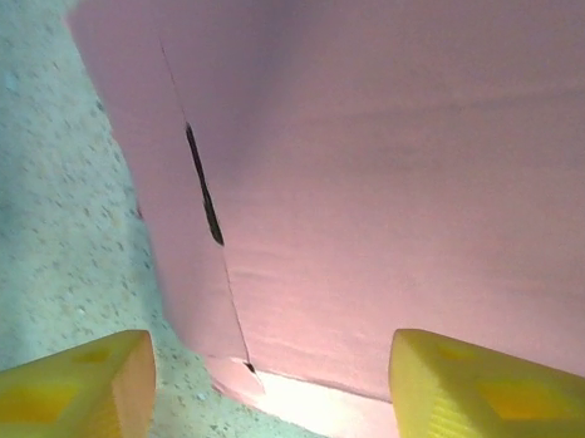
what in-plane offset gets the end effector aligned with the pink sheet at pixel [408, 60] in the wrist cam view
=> 3.5 cm to the right / 4.2 cm up
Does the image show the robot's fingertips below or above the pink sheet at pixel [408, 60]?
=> below
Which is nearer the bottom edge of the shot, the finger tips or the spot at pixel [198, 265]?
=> the finger tips
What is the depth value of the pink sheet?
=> 12.6 cm
